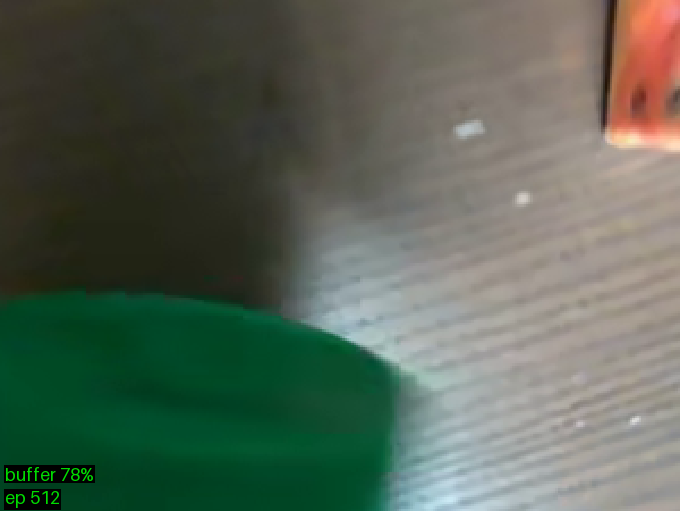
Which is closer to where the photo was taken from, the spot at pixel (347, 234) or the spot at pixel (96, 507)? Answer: The spot at pixel (96, 507).
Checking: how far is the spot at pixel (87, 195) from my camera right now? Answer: 13.2 centimetres.
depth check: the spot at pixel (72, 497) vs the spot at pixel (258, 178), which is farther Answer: The spot at pixel (258, 178).
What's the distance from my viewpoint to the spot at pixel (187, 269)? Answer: 14.0 centimetres.
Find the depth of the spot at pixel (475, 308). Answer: 15.9 centimetres.
